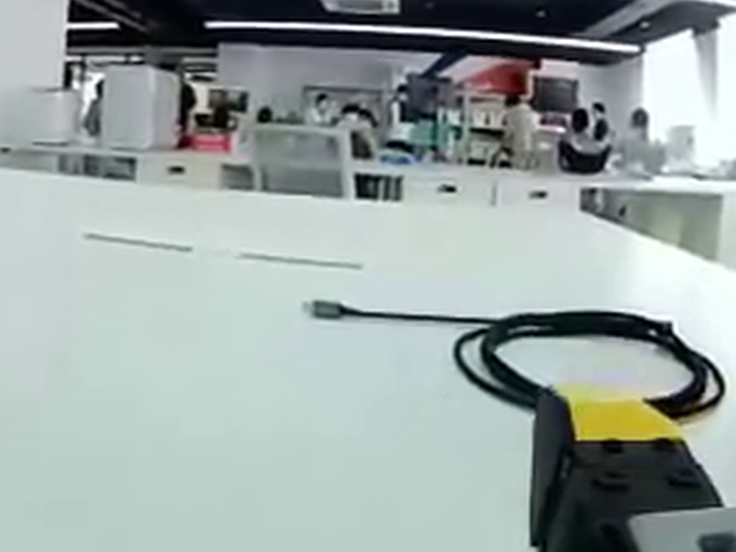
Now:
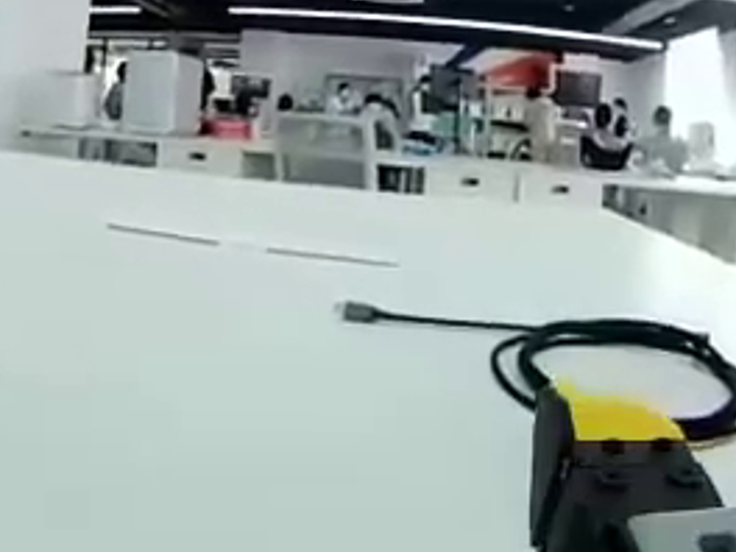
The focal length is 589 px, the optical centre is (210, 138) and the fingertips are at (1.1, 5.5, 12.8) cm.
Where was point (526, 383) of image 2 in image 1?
[491, 375]
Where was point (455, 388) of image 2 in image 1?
[428, 385]
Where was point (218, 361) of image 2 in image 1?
[193, 357]
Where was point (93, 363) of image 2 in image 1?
[73, 361]
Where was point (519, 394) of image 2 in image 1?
[488, 385]
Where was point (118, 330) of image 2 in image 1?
[97, 330]
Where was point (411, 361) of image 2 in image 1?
[383, 358]
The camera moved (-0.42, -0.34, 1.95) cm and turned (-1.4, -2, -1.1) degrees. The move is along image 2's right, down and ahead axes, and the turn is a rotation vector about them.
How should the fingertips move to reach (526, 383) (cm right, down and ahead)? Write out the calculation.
Same point in image 1: (491, 375)
Lens distortion: too large to triangulate
Depth ≈ 25.5 cm
Right of the camera ≈ 16.4 cm
Down from the camera ≈ 12.8 cm
From the fingertips = (right, down, depth) - fingertips = (16.4, 12.8, 25.5) - (1.1, 5.5, 12.8) = (15.3, 7.3, 12.7) cm
If I closed now, would that point be between the fingertips? no
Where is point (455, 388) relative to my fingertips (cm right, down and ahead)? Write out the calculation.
Same point in image 1: (428, 385)
Lens distortion: too large to triangulate
Depth ≈ 25.7 cm
Right of the camera ≈ 12.2 cm
Down from the camera ≈ 12.5 cm
From the fingertips = (right, down, depth) - fingertips = (12.2, 12.5, 25.7) - (1.1, 5.5, 12.8) = (11.1, 7.0, 12.9) cm
If I closed now, would that point be between the fingertips? no
